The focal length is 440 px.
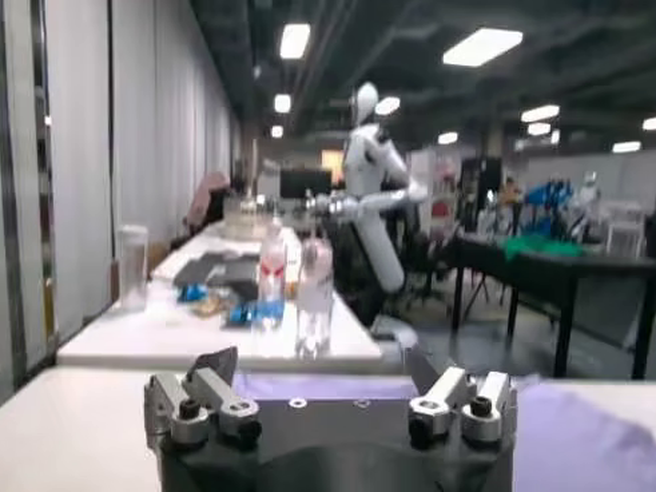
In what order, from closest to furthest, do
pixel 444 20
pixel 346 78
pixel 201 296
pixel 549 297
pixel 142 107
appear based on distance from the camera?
1. pixel 201 296
2. pixel 549 297
3. pixel 142 107
4. pixel 444 20
5. pixel 346 78

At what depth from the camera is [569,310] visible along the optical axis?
91.85 inches

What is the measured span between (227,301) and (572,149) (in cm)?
758.5

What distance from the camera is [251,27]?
6098 mm

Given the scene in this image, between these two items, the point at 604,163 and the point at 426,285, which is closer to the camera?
the point at 426,285

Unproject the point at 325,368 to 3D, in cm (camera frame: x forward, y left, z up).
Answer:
(79.3, 0.6, -22.0)

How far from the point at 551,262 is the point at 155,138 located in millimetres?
3360

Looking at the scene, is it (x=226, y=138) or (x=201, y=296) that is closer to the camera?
(x=201, y=296)

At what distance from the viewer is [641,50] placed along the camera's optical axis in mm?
6499

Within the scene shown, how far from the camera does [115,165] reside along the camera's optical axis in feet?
9.88

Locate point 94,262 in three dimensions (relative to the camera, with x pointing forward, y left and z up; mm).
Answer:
(2714, 1504, -107)

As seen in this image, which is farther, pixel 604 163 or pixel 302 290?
pixel 604 163

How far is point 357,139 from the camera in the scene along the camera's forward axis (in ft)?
7.73

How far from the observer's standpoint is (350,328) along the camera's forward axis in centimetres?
97.3

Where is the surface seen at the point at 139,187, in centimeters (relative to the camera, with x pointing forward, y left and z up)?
(356.5, 157.4, 48.4)

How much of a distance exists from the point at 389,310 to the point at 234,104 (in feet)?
15.01

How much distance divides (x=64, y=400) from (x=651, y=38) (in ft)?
25.83

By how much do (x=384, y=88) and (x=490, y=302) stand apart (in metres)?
4.10

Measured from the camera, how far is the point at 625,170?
7473 millimetres

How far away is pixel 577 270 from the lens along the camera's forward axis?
90.16 inches

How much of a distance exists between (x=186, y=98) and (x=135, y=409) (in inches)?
208.68

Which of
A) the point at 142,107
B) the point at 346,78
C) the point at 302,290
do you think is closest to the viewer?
the point at 302,290

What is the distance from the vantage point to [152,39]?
3.84m
